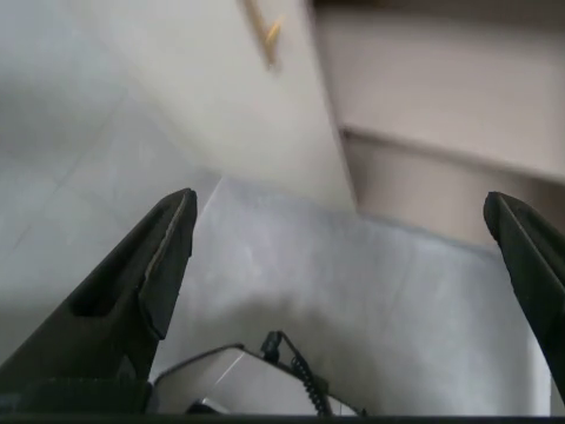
The z-distance from the camera to the surface at (x=239, y=296) is 95.1 centimetres.
Seen from the camera, the surface at (x=472, y=331) lies at a depth of 75.6 centimetres.
The camera sees the surface at (x=0, y=322) at a depth of 71.2 centimetres.
